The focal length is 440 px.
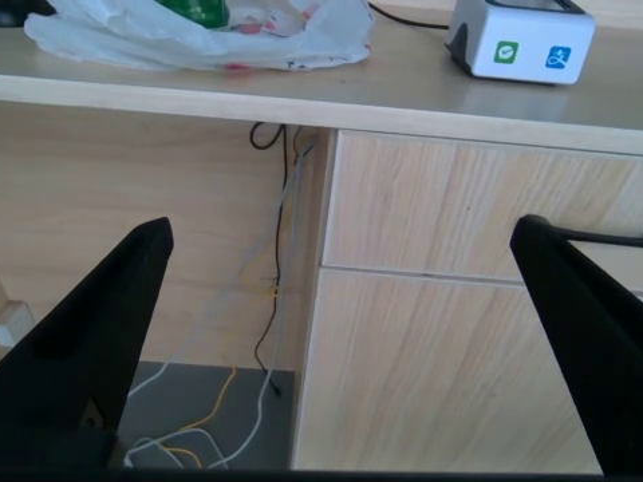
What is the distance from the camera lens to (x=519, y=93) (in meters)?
0.362

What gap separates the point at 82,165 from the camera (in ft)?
2.683

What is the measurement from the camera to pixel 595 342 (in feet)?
0.302

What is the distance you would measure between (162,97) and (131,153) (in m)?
0.543

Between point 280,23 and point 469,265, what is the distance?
28.7cm

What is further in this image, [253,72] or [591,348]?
[253,72]

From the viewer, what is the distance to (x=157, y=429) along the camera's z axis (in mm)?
1004

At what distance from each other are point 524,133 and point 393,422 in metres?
0.366

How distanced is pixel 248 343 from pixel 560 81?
35.25 inches

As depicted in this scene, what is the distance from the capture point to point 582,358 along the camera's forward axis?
0.316 ft

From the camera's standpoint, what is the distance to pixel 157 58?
318 millimetres

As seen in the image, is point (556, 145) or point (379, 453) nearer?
point (556, 145)

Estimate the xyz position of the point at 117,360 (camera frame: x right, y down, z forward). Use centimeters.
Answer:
(-4.3, 2.5, 8.9)

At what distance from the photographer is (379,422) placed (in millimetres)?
526

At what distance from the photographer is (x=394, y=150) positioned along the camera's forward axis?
13.30 inches

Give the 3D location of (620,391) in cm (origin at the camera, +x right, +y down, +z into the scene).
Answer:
(5.7, 2.9, 8.4)

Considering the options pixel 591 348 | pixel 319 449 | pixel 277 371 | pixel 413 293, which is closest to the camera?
pixel 591 348
